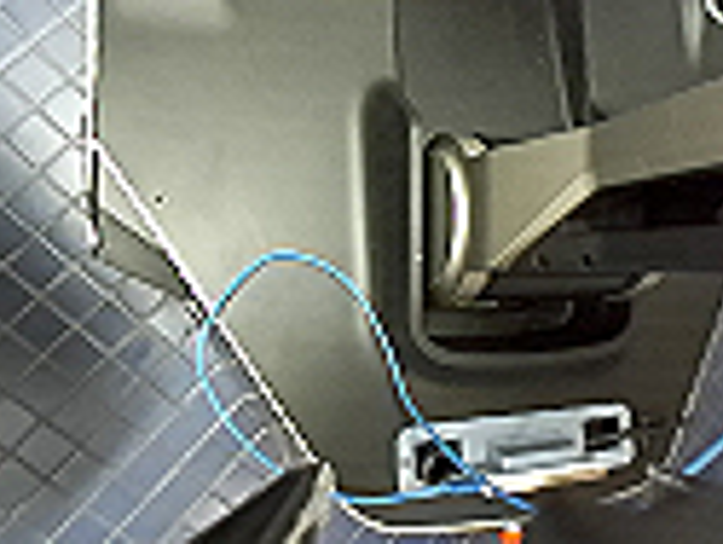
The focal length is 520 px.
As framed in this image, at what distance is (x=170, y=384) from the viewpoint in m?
0.675

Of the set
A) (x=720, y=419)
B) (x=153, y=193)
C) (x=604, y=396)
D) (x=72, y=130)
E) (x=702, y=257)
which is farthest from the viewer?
(x=720, y=419)

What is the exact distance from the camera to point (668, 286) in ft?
1.581

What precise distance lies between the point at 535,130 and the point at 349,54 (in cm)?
18.8

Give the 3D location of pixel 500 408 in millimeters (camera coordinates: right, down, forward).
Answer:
(117, 114, 427)

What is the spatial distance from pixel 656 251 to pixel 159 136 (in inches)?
12.68

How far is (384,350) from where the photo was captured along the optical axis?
406 mm

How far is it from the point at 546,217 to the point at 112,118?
0.966 feet

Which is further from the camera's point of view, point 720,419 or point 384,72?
point 720,419

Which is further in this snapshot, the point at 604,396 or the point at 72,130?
the point at 72,130

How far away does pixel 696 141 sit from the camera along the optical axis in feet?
0.660

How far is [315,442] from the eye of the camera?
0.390 metres

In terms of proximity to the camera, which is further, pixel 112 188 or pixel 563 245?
pixel 112 188

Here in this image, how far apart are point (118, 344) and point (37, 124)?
278 mm

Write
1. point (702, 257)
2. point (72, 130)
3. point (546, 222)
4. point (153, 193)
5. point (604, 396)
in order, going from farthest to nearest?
point (72, 130)
point (604, 396)
point (153, 193)
point (546, 222)
point (702, 257)

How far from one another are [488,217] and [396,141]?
10.8 centimetres

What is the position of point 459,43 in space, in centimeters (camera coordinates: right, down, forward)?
(9.2, -21.2, 48.2)

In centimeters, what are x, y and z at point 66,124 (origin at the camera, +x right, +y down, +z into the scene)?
(-35.3, -17.7, 64.2)

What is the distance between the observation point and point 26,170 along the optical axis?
63.4 centimetres

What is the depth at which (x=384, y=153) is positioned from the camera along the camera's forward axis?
1.294ft

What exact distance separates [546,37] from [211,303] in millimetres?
406

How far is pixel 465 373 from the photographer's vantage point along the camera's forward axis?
0.420 meters

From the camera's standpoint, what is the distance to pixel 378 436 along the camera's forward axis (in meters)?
0.402
